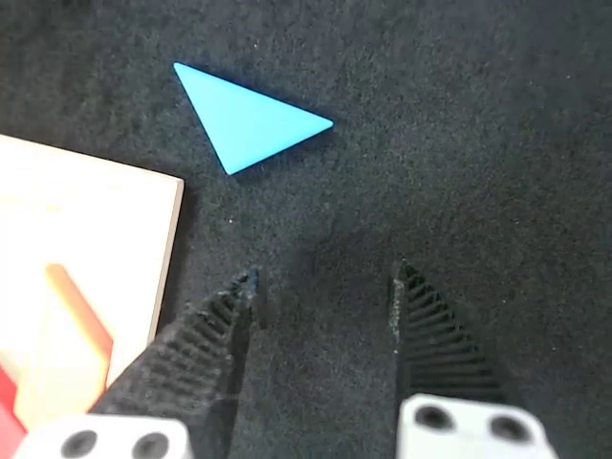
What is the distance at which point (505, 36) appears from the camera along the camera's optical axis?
0.13 m

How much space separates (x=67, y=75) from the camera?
12.9 cm

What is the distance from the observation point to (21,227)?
13.3 cm

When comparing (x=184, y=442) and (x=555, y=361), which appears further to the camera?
(x=555, y=361)

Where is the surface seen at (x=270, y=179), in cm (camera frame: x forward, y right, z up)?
(13.6, -1.0, 1.4)

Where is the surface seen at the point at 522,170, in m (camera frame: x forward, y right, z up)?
(0.138, 0.070, 0.017)

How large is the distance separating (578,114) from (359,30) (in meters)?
0.07

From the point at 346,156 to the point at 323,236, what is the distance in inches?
1.04

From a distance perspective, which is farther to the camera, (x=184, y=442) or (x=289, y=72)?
(x=289, y=72)

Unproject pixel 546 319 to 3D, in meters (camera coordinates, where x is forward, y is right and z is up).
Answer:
(0.146, 0.082, -0.032)

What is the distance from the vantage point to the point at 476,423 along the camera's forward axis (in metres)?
0.07

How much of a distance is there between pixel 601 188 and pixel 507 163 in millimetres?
33

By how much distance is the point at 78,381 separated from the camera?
0.13 m

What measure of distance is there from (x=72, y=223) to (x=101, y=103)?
0.04 metres

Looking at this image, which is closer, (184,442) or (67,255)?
(184,442)

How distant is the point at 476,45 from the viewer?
0.13 meters

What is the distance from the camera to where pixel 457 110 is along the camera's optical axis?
13.5 cm

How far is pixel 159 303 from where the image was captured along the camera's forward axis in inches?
5.42

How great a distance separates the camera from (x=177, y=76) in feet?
0.43

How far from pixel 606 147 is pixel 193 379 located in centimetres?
14.1

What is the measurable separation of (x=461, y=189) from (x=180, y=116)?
0.09m
